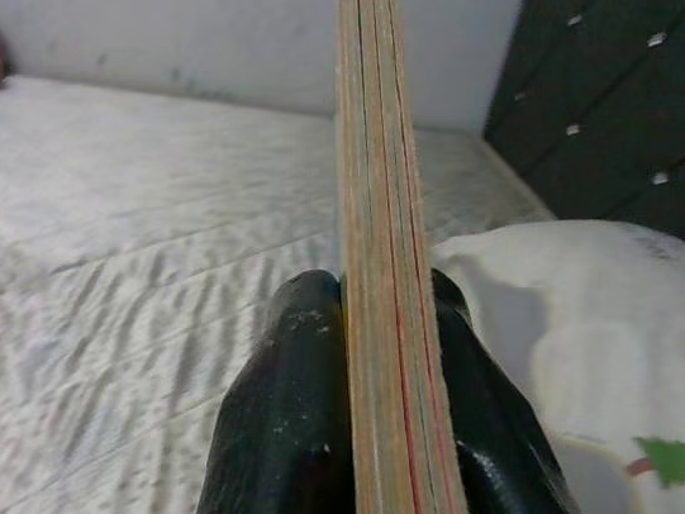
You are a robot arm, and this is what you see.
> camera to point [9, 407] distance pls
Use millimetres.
The depth is 463 millimetres.
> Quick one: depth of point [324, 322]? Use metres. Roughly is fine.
Somewhere near 0.07 metres.
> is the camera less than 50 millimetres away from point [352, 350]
No.
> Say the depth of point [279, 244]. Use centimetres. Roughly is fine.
The depth is 79 centimetres.
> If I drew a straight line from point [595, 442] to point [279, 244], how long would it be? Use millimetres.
About 507 millimetres, straight-line.
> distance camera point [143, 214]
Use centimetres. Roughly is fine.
Point [143, 214] sits about 80 centimetres away.
